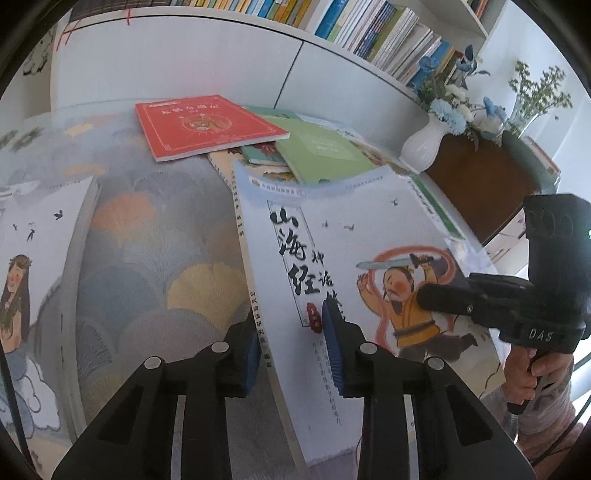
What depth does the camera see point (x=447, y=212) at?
Somewhere near 0.412 m.
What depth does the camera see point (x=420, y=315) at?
Somewhere near 0.131 m.
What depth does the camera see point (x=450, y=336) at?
Somewhere near 0.120 m.
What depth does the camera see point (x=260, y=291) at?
Somewhere near 0.119 m.
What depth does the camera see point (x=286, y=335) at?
Somewhere near 0.112 m.
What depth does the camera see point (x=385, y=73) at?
Somewhere near 0.384 m.
